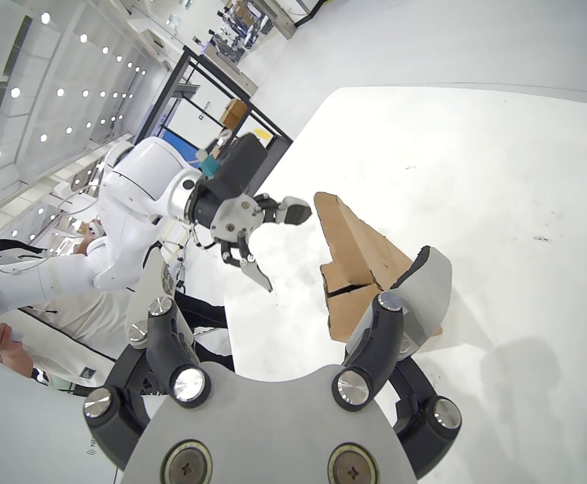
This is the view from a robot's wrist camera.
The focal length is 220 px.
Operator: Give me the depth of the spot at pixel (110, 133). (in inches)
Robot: 183.4 inches
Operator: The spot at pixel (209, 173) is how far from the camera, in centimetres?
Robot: 20.9 centimetres
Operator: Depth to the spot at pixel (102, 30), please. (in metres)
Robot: 3.709 metres
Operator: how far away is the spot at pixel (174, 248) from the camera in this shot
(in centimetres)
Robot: 332.0 centimetres
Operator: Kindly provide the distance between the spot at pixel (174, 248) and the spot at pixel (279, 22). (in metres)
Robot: 3.880 metres
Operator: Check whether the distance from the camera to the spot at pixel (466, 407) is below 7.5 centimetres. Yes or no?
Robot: no
